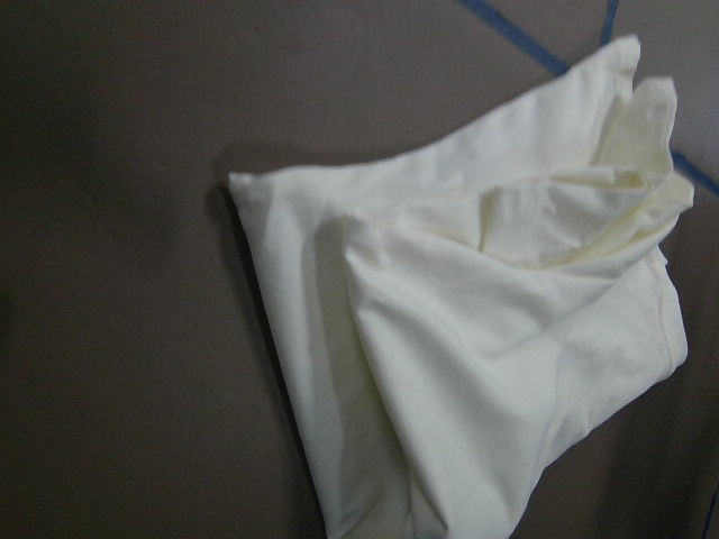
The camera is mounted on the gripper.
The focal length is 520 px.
lens-to-point at (430, 52) distance = 27.5 cm.
lens-to-point at (29, 460) distance = 20.1 cm.
lens-to-point at (324, 394) distance = 26.3 cm.
lens-to-point at (219, 281) distance = 23.2 cm.
lens-to-point at (143, 384) distance = 22.1 cm.
lens-to-point at (12, 417) distance = 19.6 cm.
the point at (65, 67) range from camera = 18.8 cm.
